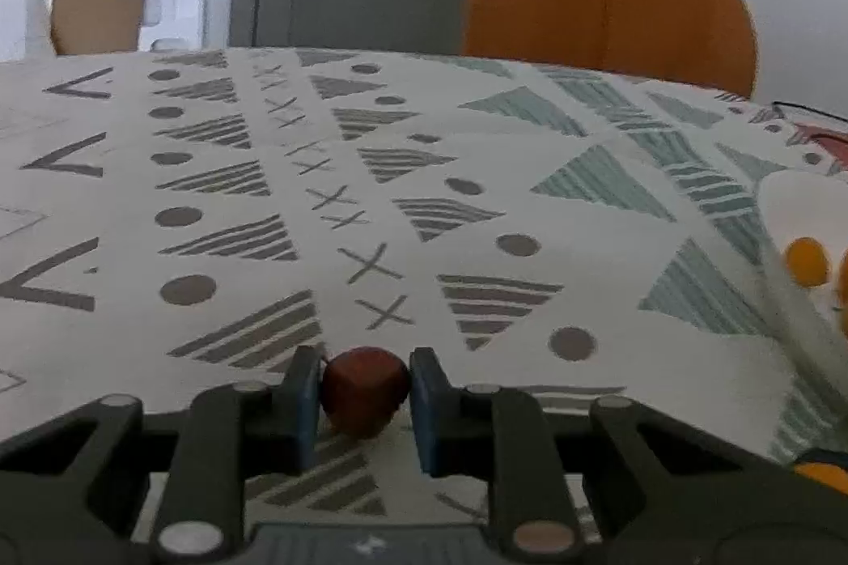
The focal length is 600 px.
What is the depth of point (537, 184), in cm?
28.4
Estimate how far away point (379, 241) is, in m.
0.228
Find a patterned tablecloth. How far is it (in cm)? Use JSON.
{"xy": [231, 198], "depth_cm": 24.3}
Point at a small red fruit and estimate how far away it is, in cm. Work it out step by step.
Position in the image: (364, 392)
Opposite edges: (345, 435), (379, 348)
Apparent size = sqrt((379 - 345)**2 + (435 - 348)**2) = 93 px
Real size ~ 2.3 cm
Distance = focal length * real size / apparent size = 600 * 2.3 / 93 = 14.8 cm
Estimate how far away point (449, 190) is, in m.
0.267
